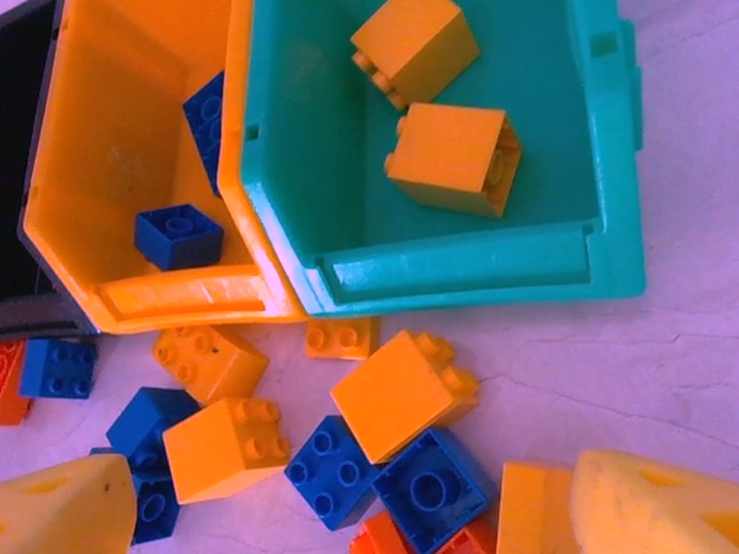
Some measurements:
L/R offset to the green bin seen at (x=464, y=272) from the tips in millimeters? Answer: 40 mm right or so.
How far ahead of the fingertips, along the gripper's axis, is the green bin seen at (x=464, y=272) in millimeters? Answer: 105 mm forward.
